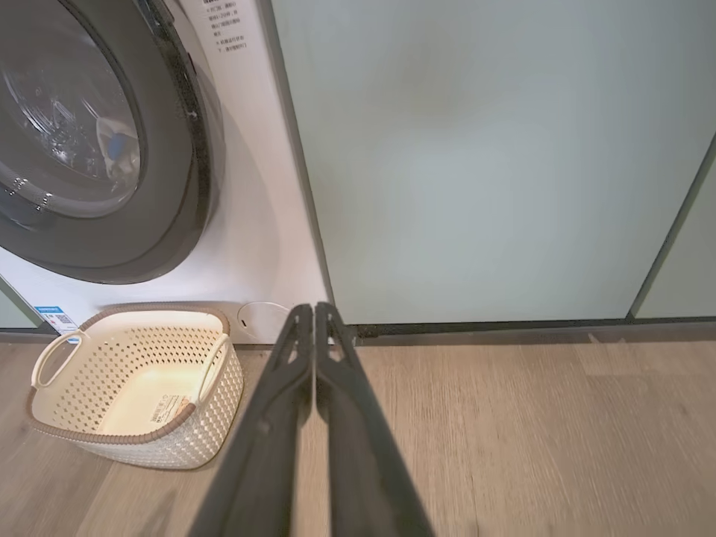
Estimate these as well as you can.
Please tell me the depth of the spot at [416, 407] as seen from the camera. A rough figure will do.

about 569 millimetres

Can you see whether the spot at [6, 35] or the spot at [77, 470] is farther from the camera?

the spot at [77, 470]

What's the range from the camera to the spot at [465, 388]? A rough figure will do.

about 586 millimetres

what depth is the spot at [465, 54] at
A rough figure will do.

about 335 millimetres

Guess how far the spot at [202, 239] is from the lens. A rough figure will do.

about 491 millimetres

What depth does the camera see the spot at [19, 85] at? A rough figure will do.

about 381 millimetres

How far is the spot at [465, 54] to the spot at [202, 239]? A rough figure will do.

about 382 millimetres

